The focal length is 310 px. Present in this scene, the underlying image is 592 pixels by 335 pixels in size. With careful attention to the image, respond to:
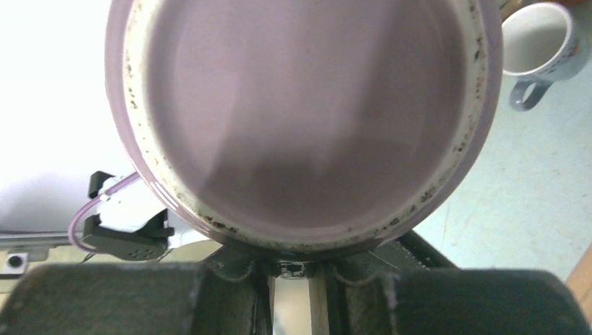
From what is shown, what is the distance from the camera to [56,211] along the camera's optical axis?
26.94 inches

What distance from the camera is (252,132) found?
0.260ft

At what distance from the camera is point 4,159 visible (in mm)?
589

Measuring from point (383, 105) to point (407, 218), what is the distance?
0.031 metres

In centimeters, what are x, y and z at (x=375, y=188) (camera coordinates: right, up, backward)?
(2.1, -0.6, -8.4)

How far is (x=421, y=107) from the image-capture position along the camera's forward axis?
3.18 inches

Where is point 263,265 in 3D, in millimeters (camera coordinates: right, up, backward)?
(-7, -22, -71)

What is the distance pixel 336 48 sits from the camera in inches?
2.92

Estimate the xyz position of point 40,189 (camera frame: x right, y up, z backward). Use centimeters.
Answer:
(-53.2, -4.5, -64.5)

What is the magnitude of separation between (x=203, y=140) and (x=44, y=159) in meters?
0.722

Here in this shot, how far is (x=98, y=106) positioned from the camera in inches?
24.32

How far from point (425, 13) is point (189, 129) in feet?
0.210

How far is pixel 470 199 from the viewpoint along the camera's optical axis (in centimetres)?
42.5

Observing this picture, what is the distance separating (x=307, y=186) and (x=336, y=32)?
39mm

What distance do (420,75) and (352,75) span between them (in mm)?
18

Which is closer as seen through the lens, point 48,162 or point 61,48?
point 61,48

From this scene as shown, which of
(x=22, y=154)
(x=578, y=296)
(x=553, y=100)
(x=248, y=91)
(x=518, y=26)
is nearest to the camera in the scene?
(x=248, y=91)

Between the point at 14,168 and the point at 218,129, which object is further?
the point at 14,168

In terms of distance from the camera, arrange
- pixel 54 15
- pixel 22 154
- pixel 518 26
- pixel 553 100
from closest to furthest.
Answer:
pixel 518 26 < pixel 553 100 < pixel 54 15 < pixel 22 154

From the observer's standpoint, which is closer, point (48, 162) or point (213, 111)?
point (213, 111)

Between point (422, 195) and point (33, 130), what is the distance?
73.4 cm

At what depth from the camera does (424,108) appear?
0.081 metres

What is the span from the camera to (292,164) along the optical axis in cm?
8.2
